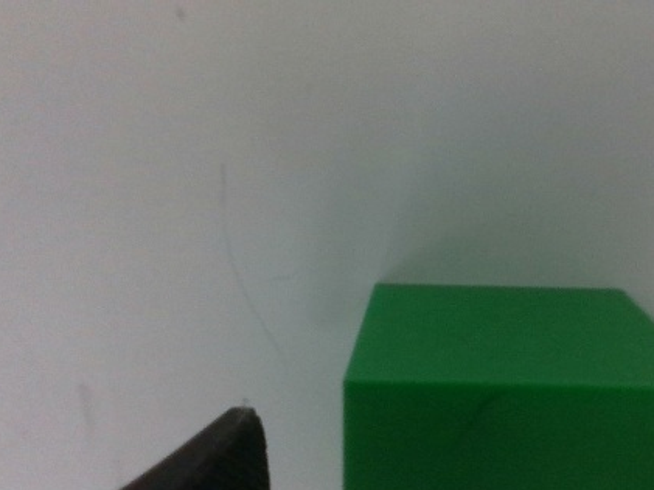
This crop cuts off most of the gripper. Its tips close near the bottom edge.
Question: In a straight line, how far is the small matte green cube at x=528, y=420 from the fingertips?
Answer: 2.9 cm.

